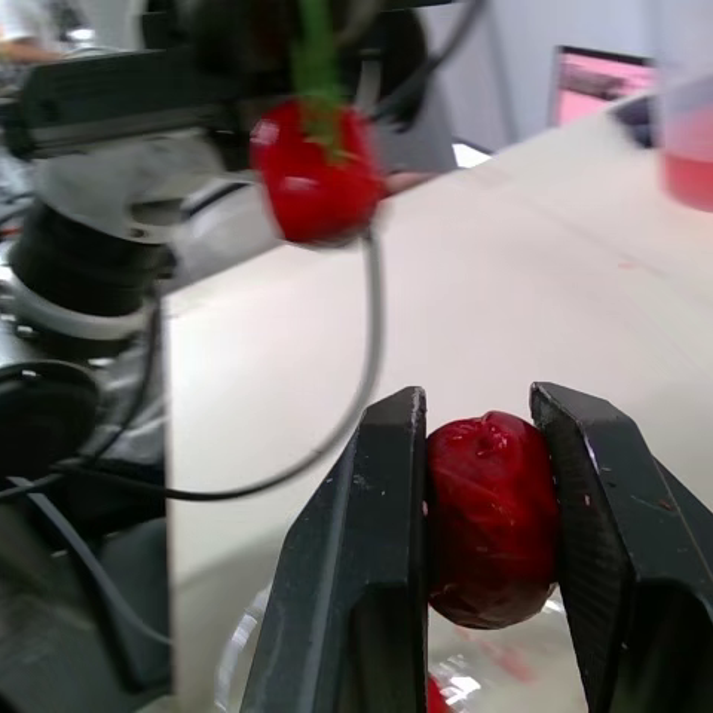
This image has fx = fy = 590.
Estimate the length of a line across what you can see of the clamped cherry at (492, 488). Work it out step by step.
True size ≈ 3.0 cm
Edge pixels: (492, 412), (492, 629)
Size in the image = 629 − 412 = 217 px
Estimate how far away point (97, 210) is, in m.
0.224
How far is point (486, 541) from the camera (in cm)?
7.4
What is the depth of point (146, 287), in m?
0.258
